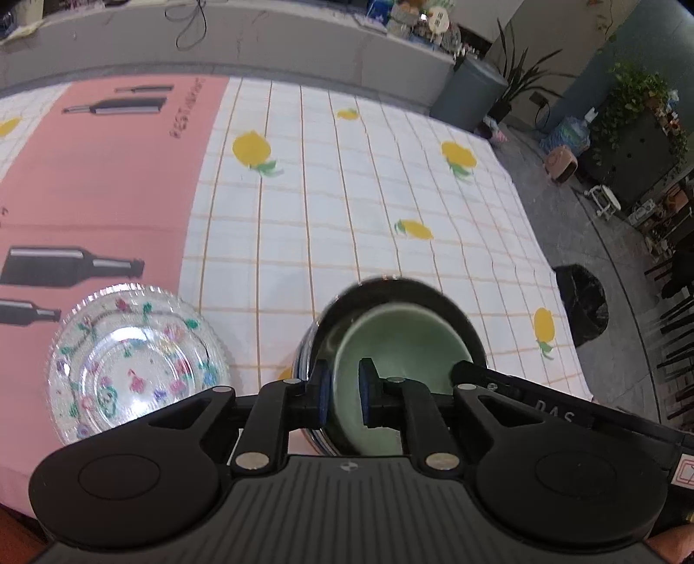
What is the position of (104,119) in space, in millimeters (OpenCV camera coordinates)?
(-316, -220, 288)

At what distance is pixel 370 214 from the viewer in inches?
13.99

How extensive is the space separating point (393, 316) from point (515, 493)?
14.3 cm

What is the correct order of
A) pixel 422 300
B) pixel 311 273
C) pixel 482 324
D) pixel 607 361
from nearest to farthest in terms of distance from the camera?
pixel 422 300 < pixel 311 273 < pixel 482 324 < pixel 607 361

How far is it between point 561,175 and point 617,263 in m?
0.720

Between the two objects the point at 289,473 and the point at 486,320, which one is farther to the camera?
the point at 486,320

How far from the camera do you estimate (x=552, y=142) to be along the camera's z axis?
1819mm

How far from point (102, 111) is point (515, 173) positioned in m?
1.739

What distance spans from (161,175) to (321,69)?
49.70 inches

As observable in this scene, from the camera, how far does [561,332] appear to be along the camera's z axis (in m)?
0.394

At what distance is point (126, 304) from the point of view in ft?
0.649

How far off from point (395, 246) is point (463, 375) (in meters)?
0.194

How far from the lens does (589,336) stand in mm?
770

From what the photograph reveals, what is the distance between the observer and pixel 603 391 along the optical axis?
97.8cm

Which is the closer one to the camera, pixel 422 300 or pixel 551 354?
pixel 422 300

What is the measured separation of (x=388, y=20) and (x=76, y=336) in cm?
168.4

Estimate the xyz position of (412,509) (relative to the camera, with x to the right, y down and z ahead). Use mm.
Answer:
(11, 38, 46)

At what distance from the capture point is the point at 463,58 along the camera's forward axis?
1.151 metres

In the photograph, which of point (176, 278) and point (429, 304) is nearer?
point (429, 304)

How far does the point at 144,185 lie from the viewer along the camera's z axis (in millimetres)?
271

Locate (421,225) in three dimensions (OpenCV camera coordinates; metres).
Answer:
(0.088, -0.077, 0.376)

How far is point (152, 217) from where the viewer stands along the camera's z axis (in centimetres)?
25.9

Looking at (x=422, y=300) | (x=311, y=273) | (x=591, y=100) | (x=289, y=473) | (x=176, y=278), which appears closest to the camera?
(x=289, y=473)
